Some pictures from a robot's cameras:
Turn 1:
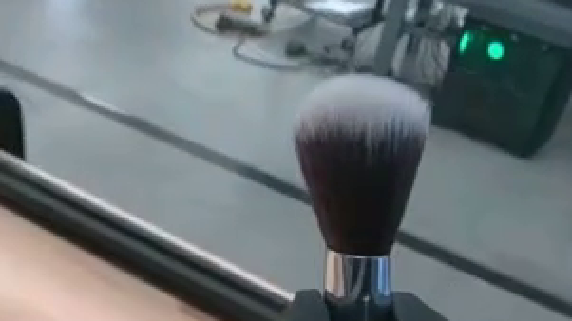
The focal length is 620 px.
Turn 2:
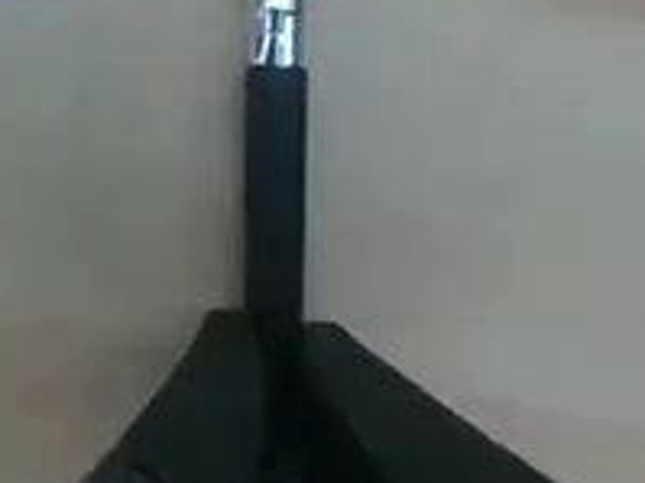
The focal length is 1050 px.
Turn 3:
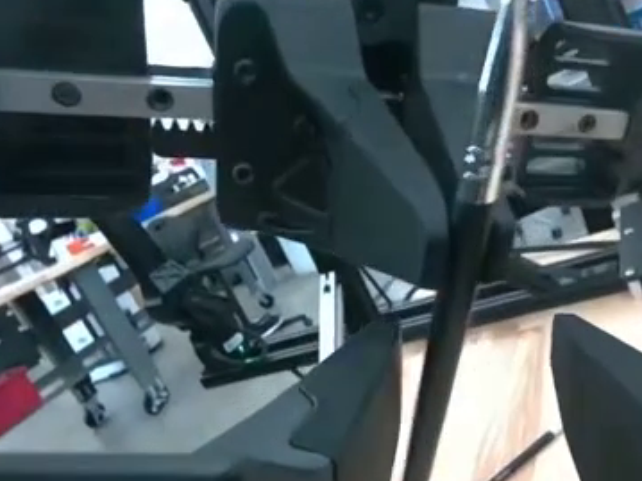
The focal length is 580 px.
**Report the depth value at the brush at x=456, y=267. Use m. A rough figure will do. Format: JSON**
{"value_m": 0.1}

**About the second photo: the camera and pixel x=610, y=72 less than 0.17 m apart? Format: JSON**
{"value": true}

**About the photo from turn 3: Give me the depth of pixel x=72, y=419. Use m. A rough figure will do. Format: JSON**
{"value_m": 3.6}

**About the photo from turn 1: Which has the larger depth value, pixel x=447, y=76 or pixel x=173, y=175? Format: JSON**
{"value": "pixel x=447, y=76"}

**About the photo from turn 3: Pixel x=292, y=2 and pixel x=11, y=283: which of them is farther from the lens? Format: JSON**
{"value": "pixel x=11, y=283"}

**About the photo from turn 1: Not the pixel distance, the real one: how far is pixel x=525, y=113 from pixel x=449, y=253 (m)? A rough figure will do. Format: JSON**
{"value_m": 0.9}

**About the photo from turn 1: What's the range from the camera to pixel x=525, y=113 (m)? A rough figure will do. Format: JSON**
{"value_m": 2.5}

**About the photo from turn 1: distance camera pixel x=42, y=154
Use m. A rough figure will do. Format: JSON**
{"value_m": 2.0}

